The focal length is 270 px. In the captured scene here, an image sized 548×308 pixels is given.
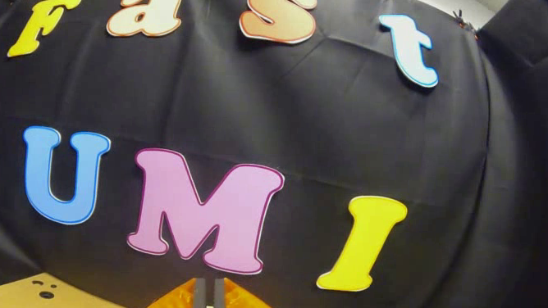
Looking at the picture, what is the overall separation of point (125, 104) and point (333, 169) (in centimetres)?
52.0

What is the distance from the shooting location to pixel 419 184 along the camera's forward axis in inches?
23.09

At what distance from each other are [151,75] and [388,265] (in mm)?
797

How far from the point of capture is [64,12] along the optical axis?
1.663ft

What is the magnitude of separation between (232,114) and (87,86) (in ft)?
1.298

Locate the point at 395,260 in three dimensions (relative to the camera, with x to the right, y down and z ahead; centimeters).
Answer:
(32.5, 29.2, 57.1)

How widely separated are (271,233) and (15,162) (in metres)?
0.761

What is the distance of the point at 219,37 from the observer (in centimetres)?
60.8

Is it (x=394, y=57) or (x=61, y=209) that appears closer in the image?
(x=61, y=209)

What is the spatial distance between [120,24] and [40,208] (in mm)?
644

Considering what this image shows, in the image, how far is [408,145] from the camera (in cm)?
59.8

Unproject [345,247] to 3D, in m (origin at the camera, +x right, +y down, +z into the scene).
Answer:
(0.177, 0.239, 0.565)

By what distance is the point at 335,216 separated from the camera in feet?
1.870

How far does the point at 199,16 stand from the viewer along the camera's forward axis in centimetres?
60.9

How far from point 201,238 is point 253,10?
67.9 centimetres

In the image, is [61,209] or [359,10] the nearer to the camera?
[61,209]

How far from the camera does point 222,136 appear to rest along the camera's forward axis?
1.868ft

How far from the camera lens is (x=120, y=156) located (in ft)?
1.803

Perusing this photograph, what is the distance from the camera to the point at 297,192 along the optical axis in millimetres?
569

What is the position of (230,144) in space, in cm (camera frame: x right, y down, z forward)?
(-9.3, -2.4, 56.9)
